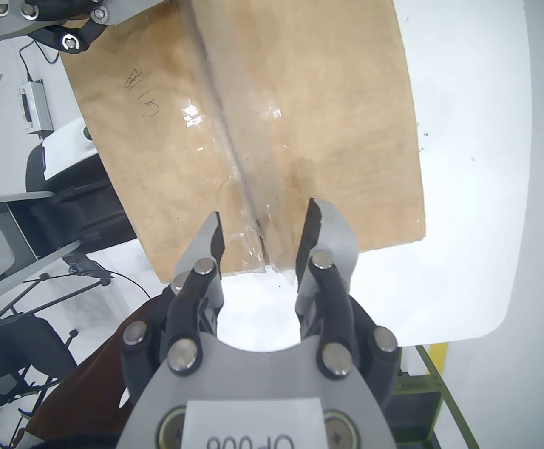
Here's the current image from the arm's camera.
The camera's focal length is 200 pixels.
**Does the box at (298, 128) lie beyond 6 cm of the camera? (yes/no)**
yes

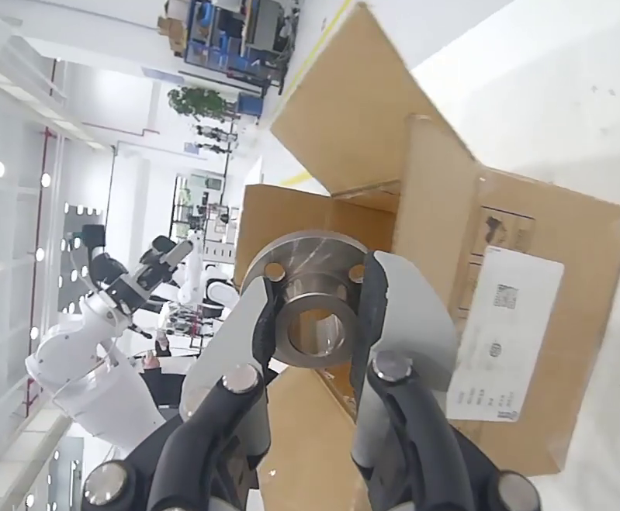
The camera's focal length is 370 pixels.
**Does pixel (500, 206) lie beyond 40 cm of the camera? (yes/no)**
no

